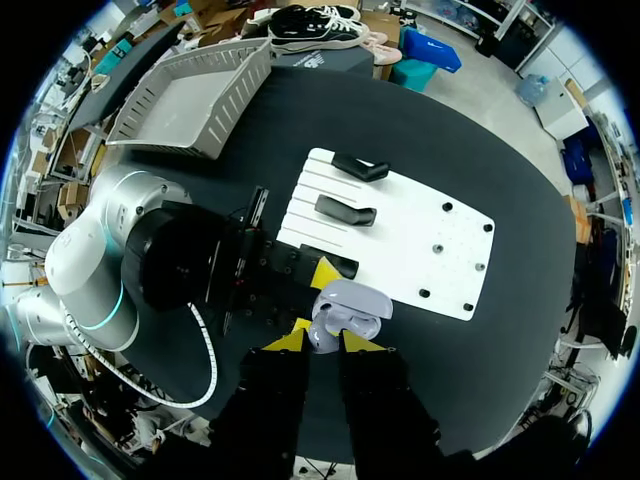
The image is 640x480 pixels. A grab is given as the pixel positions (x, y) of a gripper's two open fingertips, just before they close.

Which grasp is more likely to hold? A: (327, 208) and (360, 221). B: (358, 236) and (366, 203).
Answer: B

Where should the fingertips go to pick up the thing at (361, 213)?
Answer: [[338, 231], [348, 198]]

